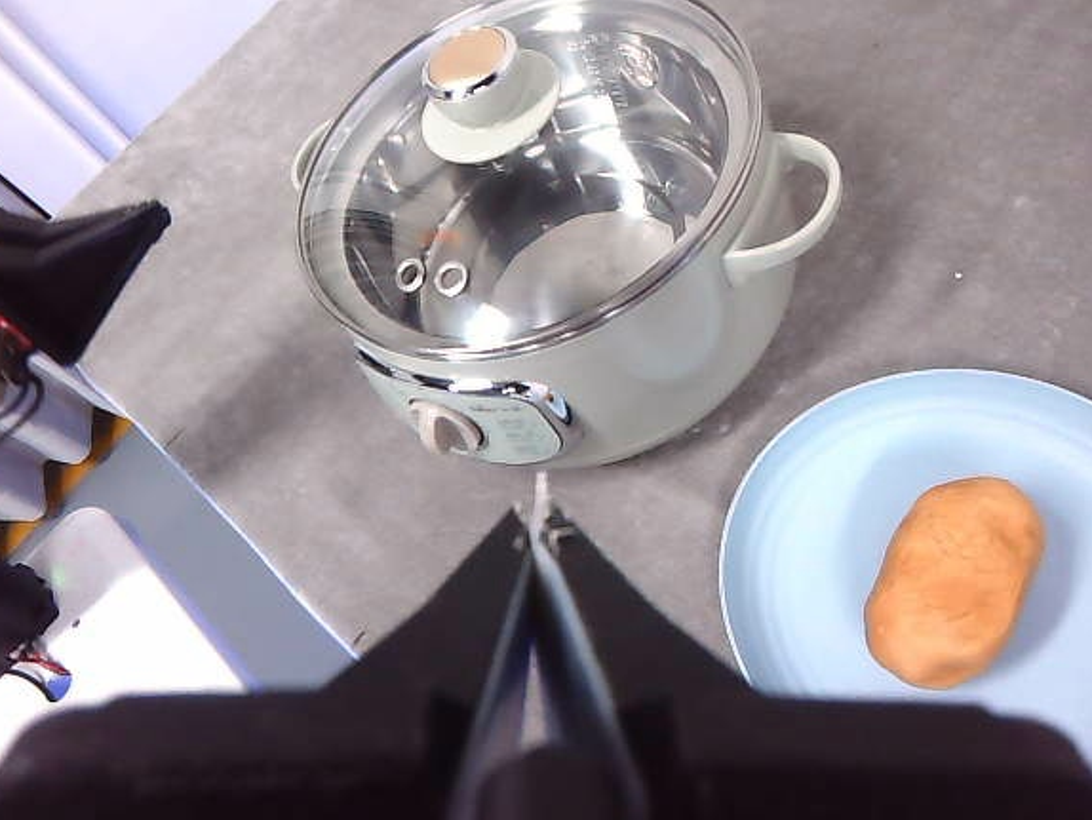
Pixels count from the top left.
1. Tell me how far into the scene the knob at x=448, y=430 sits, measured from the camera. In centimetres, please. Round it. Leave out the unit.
41
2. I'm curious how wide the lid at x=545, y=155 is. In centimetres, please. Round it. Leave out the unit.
24
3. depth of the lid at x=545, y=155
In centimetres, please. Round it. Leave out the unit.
52
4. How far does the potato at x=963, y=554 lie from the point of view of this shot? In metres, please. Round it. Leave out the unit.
0.33
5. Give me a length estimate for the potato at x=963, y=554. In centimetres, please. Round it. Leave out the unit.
9
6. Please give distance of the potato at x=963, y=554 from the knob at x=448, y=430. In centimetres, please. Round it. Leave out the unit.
23
